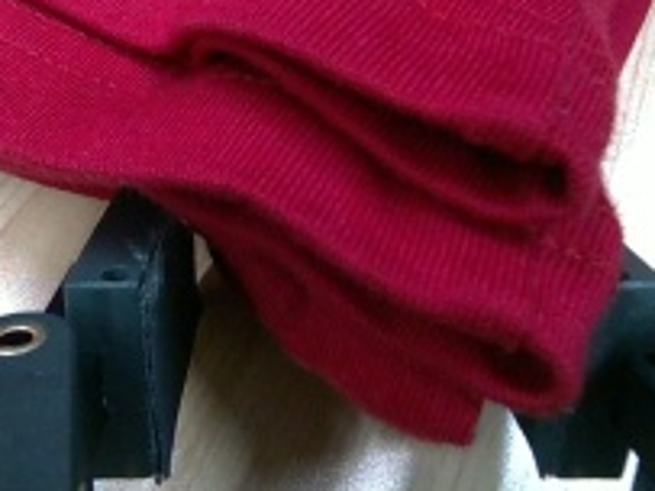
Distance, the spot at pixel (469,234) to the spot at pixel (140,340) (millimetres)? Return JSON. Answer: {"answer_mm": 35}
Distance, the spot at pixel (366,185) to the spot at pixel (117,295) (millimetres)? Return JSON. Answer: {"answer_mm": 28}
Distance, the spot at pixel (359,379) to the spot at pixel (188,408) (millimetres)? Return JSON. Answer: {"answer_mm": 34}
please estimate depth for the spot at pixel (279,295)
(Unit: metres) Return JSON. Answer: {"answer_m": 0.083}
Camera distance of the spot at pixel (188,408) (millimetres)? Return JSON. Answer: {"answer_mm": 104}
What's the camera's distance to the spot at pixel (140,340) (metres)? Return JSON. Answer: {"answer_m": 0.072}
